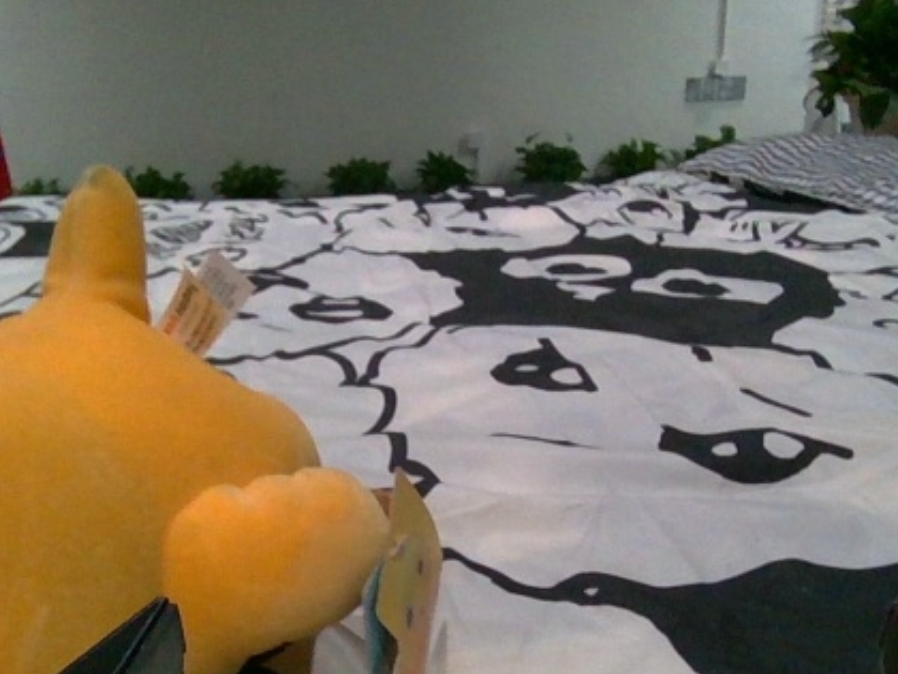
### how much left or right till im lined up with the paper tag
left: 2 cm

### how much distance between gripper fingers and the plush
11 cm

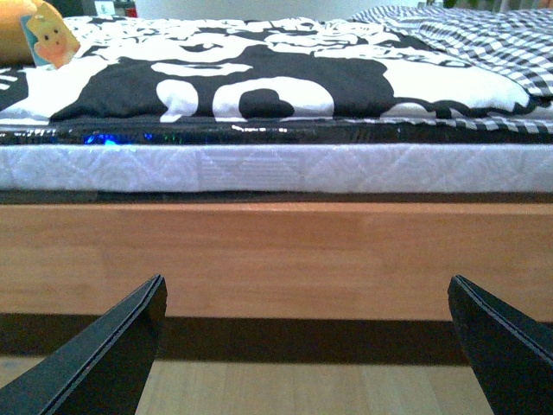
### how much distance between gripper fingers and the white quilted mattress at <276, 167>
26 cm

